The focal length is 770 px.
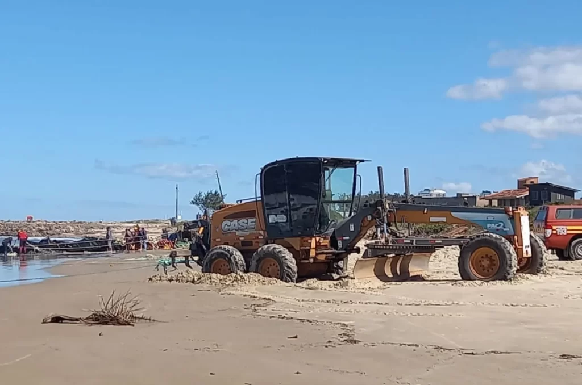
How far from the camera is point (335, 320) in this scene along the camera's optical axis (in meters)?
10.7

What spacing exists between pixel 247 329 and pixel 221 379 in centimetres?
316

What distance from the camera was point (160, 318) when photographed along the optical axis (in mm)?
11414

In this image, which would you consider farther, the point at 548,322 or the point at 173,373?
the point at 548,322

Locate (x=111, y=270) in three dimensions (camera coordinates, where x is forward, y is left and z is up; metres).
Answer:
(27.45, 6.35, -2.75)

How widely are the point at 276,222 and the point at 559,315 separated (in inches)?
316

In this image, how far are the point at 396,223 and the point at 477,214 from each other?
173cm

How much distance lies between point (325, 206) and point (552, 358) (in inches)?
382

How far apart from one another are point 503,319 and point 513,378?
3.71 metres

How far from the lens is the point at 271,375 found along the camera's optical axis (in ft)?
23.1

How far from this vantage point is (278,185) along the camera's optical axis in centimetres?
1748

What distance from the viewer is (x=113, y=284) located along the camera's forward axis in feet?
59.5

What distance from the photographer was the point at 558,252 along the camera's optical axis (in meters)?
23.3

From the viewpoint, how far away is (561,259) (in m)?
23.0

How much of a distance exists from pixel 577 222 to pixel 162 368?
18393 mm

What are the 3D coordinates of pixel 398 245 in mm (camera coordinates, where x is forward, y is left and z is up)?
(16531, -2298, -1134)

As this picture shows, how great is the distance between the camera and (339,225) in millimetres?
16953

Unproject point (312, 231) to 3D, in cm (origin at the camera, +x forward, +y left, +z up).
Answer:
(1700, -47, -87)

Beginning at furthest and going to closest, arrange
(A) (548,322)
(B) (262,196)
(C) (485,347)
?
1. (B) (262,196)
2. (A) (548,322)
3. (C) (485,347)

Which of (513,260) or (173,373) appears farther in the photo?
(513,260)

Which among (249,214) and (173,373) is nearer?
(173,373)

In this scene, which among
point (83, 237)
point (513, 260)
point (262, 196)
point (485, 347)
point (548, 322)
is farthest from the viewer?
point (83, 237)

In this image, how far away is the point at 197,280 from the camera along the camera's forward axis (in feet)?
55.8
